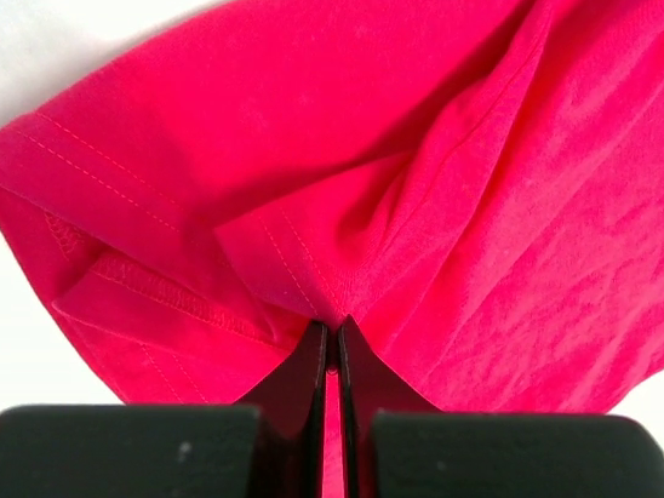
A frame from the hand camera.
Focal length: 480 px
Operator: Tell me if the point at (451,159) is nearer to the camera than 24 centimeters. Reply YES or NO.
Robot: YES.
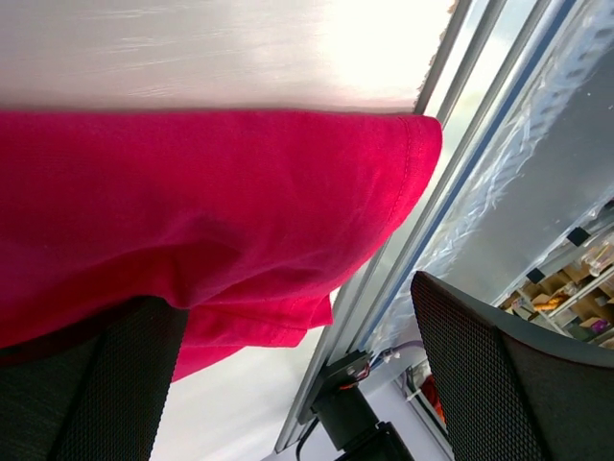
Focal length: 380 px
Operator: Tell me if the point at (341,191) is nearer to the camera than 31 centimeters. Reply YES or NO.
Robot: YES.
